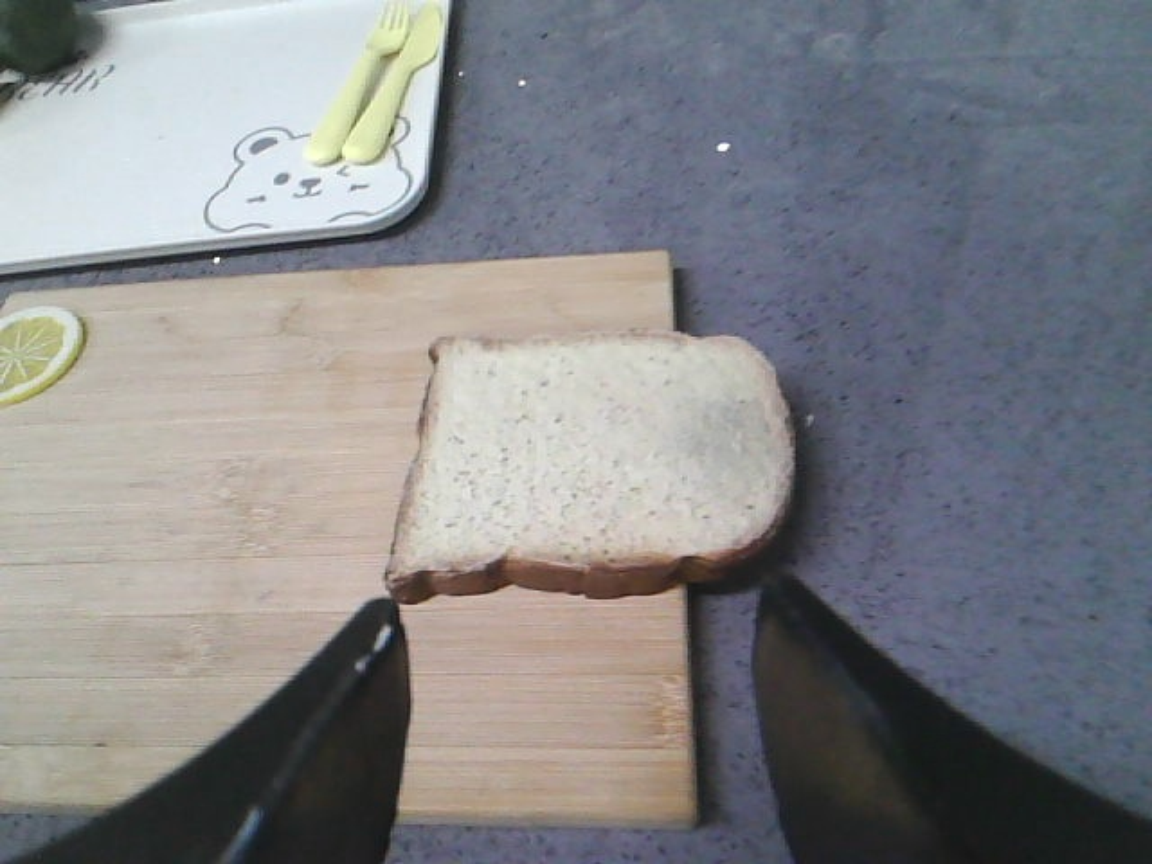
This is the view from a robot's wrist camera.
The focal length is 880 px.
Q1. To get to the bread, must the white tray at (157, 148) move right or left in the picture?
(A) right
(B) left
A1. (A)

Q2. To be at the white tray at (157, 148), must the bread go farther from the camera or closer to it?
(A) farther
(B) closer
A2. (A)

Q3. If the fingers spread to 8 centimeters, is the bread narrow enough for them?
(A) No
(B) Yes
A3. (A)

